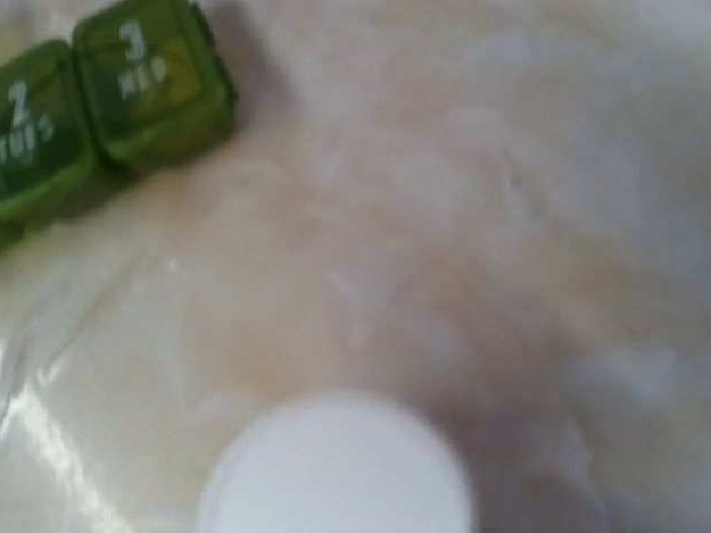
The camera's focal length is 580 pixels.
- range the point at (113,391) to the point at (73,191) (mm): 45
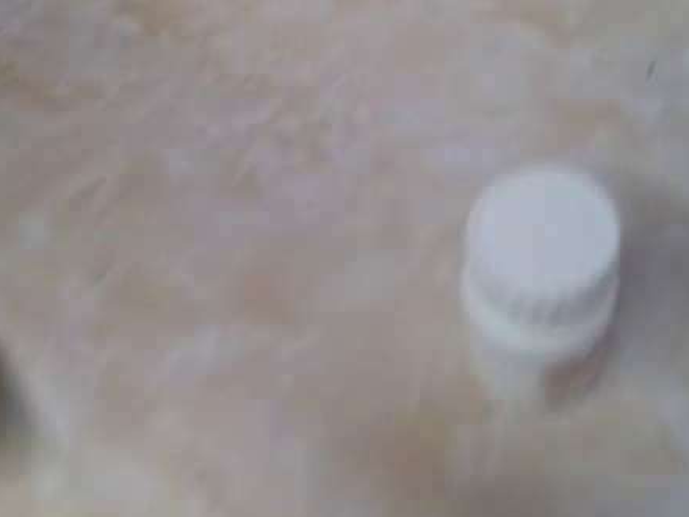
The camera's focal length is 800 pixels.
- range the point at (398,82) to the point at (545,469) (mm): 130
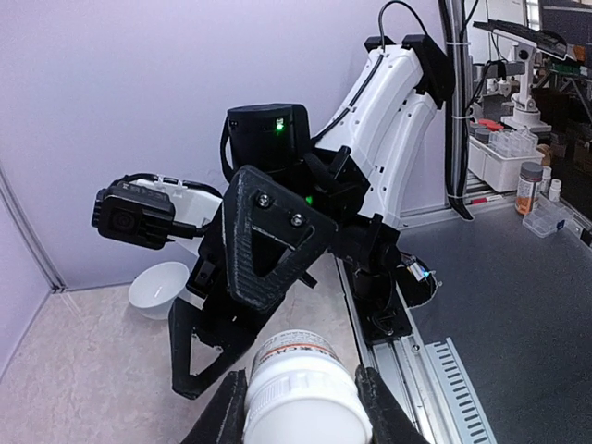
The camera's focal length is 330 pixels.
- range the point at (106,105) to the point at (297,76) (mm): 361
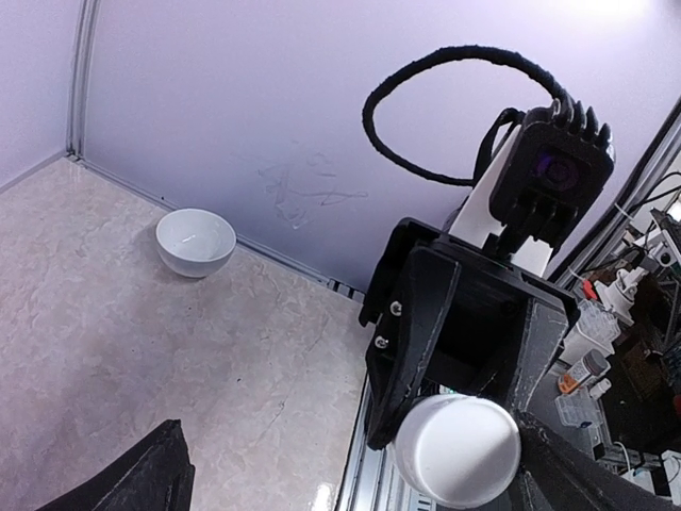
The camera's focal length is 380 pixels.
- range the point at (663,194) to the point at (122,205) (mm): 924
